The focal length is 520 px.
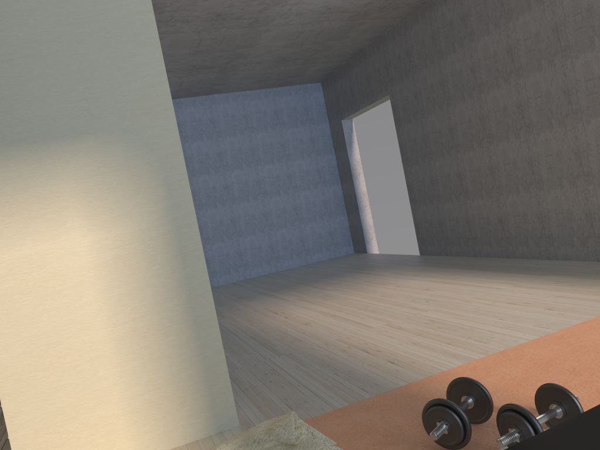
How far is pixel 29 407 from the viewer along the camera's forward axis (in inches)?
80.3

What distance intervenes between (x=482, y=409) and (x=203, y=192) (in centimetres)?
617

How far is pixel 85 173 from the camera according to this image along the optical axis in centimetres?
214

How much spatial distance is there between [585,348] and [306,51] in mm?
5002

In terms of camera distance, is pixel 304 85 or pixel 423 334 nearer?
pixel 423 334

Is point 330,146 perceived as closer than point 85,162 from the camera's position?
No

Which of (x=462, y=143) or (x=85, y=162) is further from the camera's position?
(x=462, y=143)

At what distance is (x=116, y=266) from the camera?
85.3 inches

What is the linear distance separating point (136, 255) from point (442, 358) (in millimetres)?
1599

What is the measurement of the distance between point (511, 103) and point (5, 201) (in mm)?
4170

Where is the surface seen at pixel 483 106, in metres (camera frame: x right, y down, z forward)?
(1.77, -1.15, 5.02)

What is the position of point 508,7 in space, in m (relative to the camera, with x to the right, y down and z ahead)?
(1.81, -1.88, 4.50)

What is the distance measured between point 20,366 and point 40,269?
15.1 inches

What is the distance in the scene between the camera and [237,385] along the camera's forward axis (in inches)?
114

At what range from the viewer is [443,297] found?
4011mm

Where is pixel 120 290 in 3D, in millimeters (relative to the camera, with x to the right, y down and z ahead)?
(-750, 273, 2170)

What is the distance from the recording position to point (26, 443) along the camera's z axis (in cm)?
203

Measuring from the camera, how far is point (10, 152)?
2.05 metres

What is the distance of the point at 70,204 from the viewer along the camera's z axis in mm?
2115

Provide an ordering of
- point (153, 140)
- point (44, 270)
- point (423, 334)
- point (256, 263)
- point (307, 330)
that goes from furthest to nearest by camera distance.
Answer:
point (256, 263)
point (307, 330)
point (423, 334)
point (153, 140)
point (44, 270)

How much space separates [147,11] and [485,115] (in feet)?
12.1

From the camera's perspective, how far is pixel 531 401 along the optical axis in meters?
1.99

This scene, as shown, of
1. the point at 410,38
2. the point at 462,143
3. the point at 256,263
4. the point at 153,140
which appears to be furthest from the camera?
the point at 256,263
